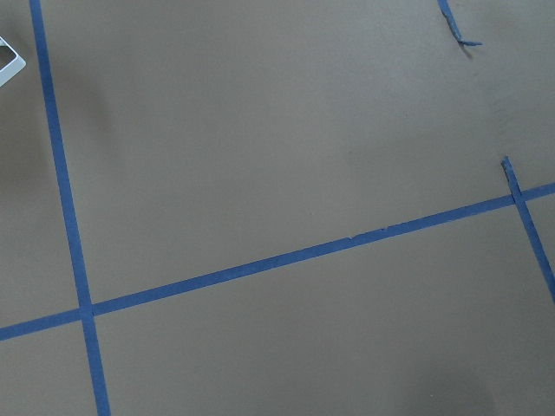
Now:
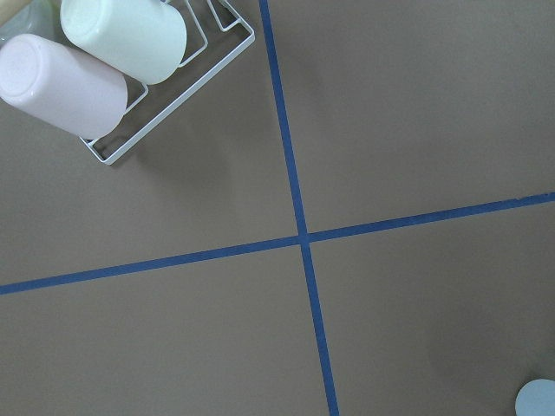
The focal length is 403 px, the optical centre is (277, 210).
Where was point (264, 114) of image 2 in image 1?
[35, 156]
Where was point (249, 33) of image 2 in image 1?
[15, 56]
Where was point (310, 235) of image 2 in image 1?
[95, 306]
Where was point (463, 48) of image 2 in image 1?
[278, 67]
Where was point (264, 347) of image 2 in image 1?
out of view
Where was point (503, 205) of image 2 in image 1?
[334, 247]
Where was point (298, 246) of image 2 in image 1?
[79, 323]
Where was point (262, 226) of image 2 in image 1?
[30, 301]
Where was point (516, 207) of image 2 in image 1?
[349, 247]
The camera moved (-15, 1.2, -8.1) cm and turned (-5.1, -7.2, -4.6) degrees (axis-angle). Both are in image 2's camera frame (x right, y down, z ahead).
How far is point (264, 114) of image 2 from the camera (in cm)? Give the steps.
In image 1: (35, 156)
Lens distortion: small
With the camera's turn undone = (35, 156) rotated by (5.1, 7.2, 4.6) degrees = (102, 107)
Shift in x = 102 − 264 = -162 px
Pixels from centre = 102 − 277 = -175 px
Depth = (focal length × move right − pixels from centre × move ahead) ÷ shift = (403 × (-15) − (-175) × (-8.1)) ÷ (-162) = (-6045 − 1417.5) ÷ (-162) = -7462.5 ÷ (-162) = 46.1 cm
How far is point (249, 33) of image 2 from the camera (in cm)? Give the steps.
In image 1: (15, 56)
Lens distortion: small
With the camera's turn undone = (15, 56) rotated by (5.1, 7.2, 4.6) degrees = (87, 7)
Shift in x = 87 − 249 = -162 px
Pixels from centre = 87 − 277 = -190 px
Depth = (focal length × move right − pixels from centre × move ahead) ÷ shift = (403 × (-15) − (-190) × (-8.1)) ÷ (-162) = (-6045 − 1539) ÷ (-162) = -7584 ÷ (-162) = 46.8 cm
